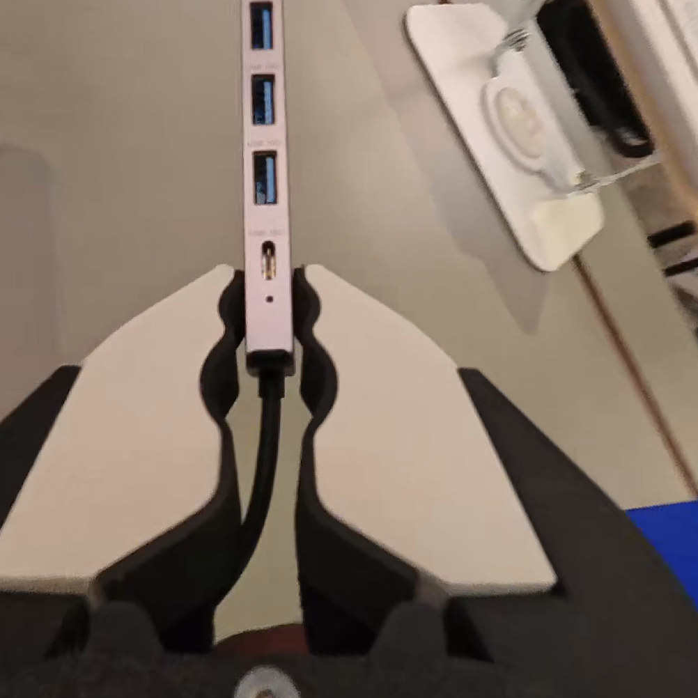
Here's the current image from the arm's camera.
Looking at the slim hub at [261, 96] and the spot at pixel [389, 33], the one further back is the spot at pixel [389, 33].
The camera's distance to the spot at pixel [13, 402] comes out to 6.7 inches.
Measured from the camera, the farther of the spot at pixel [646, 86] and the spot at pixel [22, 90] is the spot at pixel [646, 86].
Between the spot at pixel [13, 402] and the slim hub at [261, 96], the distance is 5.0 inches.
